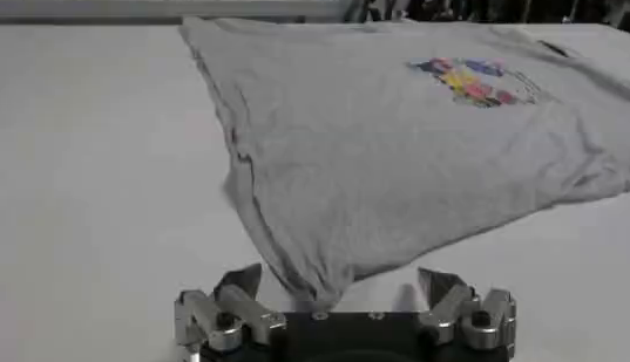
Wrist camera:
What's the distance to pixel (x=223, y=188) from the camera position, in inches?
11.3 inches
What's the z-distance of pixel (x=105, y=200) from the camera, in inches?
10.4 inches
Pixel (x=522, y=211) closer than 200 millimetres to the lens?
No
